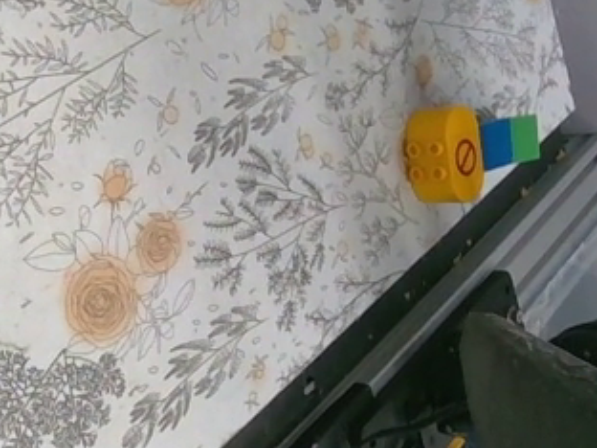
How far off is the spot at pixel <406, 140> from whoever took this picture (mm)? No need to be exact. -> About 549 mm
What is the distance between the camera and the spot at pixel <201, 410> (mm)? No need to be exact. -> About 422 mm
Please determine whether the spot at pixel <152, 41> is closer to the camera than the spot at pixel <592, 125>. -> Yes
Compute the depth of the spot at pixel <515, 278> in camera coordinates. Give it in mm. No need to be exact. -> About 655 mm
